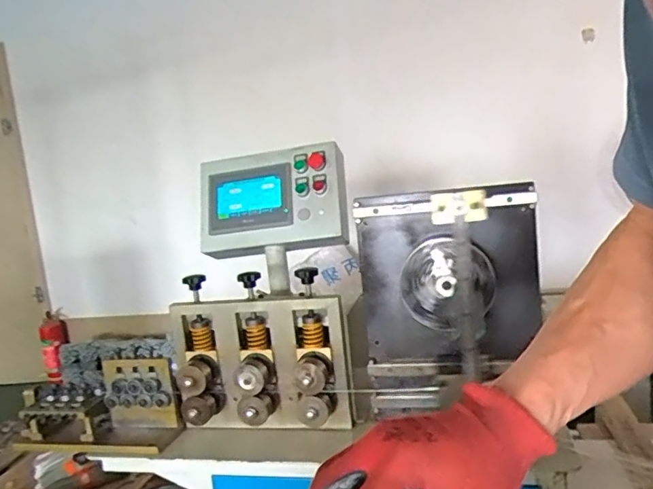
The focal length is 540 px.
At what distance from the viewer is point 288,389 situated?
3.537ft

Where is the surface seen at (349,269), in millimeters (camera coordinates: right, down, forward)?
(109, 122, 2572)

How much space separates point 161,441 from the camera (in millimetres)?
1082

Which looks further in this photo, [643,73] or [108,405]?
[108,405]

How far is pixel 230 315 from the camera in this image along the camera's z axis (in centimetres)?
109.1

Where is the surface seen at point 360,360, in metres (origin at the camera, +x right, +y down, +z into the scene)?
(0.075, 0.261, 1.205)

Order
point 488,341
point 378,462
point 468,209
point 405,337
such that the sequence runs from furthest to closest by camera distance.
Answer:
point 405,337, point 488,341, point 468,209, point 378,462

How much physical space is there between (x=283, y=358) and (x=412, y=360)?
10.02 inches

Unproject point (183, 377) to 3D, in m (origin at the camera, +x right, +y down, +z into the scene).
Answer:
(-0.274, 0.256, 1.036)

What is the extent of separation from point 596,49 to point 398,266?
2.003 meters

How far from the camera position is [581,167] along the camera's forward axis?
260.9cm

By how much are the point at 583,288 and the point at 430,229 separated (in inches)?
24.31

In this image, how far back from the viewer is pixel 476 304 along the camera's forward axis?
2.978ft

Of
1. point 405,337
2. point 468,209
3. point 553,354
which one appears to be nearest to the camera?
point 553,354

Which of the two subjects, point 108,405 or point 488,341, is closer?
point 488,341

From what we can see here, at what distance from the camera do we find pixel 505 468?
311 mm

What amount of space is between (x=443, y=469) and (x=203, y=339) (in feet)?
2.817

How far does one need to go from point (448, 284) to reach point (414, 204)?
0.160 metres

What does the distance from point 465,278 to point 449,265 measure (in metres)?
0.074

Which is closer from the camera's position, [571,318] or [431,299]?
[571,318]

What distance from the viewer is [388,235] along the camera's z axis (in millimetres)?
1033

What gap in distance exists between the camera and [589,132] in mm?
2595

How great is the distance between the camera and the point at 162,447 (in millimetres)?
1065
